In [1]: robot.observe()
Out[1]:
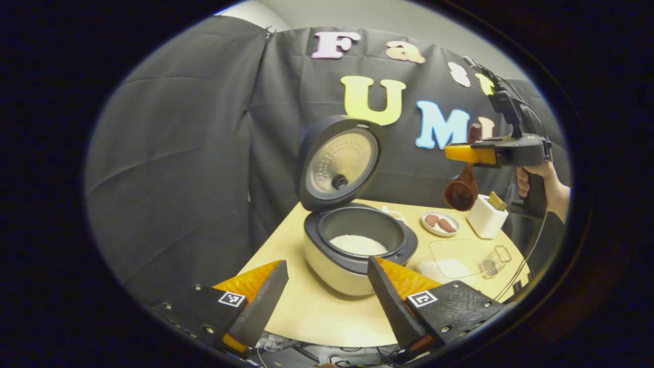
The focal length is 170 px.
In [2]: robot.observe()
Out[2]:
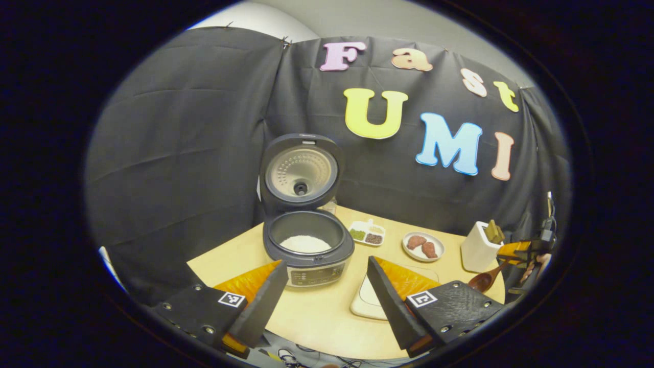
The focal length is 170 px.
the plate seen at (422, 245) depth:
0.621 m
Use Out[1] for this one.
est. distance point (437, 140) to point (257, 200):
1.238 m
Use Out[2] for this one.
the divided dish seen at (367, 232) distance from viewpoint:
0.731 m
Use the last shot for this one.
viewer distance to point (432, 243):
0.621 m
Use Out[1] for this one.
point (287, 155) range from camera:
0.923 m
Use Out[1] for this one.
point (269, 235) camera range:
1.163 m
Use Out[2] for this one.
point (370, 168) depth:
0.888 m
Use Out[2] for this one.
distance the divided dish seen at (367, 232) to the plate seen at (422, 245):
0.284 m
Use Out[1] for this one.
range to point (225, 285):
0.077 m
